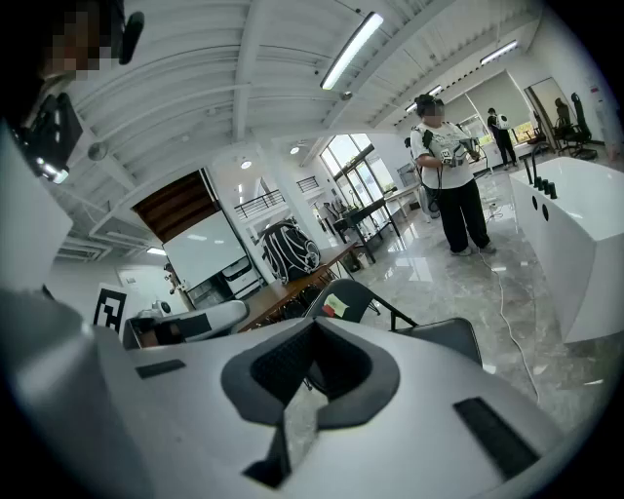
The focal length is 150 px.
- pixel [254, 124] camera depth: 1.92 m
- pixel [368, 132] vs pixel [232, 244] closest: pixel [232, 244]
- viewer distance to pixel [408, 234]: 2.56 m
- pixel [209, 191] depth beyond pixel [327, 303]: 1.78 m
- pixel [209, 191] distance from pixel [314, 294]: 2.53 m
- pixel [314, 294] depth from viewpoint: 1.85 m
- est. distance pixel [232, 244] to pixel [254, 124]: 2.04 m
